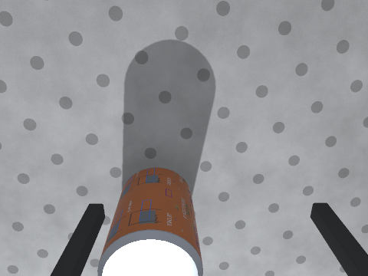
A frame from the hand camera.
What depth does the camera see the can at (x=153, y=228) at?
about 18.4 centimeters
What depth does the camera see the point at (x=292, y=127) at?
about 27.8 centimeters
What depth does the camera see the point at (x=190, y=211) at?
about 23.5 centimeters
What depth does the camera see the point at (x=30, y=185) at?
about 28.3 centimeters
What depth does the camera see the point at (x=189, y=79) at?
about 25.8 centimeters
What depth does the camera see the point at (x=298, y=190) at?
about 30.2 centimeters
